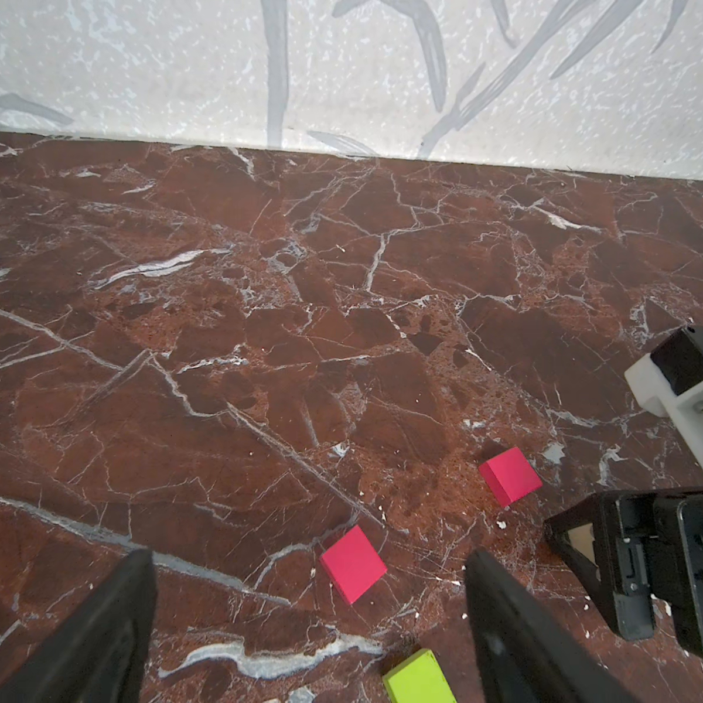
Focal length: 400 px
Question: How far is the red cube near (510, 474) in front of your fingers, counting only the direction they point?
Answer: 15.4 cm

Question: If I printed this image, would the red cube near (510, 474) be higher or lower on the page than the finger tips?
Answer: higher

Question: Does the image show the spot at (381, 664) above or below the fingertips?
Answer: below

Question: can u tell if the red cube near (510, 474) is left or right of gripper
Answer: right

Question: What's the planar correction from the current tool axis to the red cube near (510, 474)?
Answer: 14.4 cm to the right; 11.5 cm down

